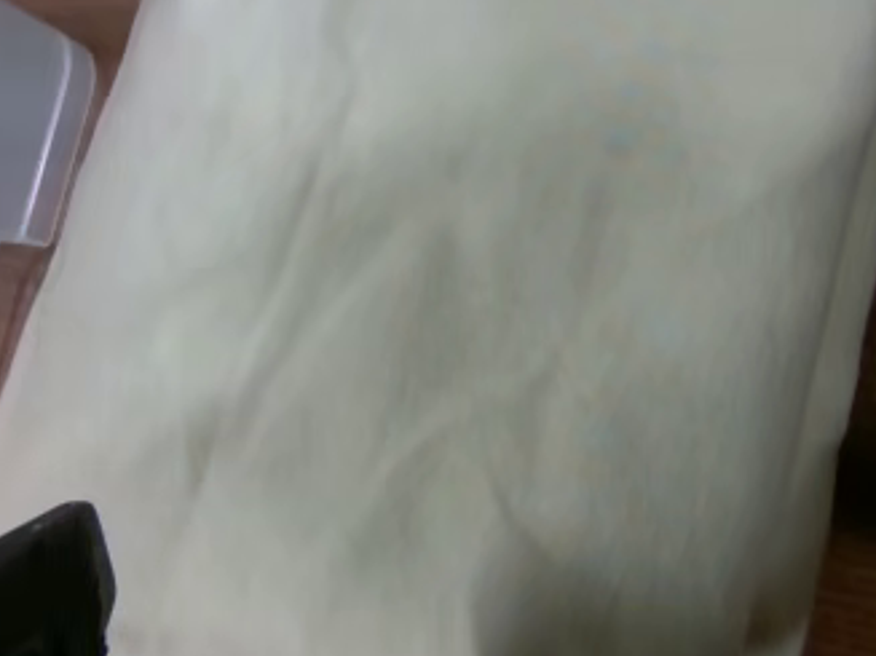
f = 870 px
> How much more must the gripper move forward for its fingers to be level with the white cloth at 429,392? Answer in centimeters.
5.0
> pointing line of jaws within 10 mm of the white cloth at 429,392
No.
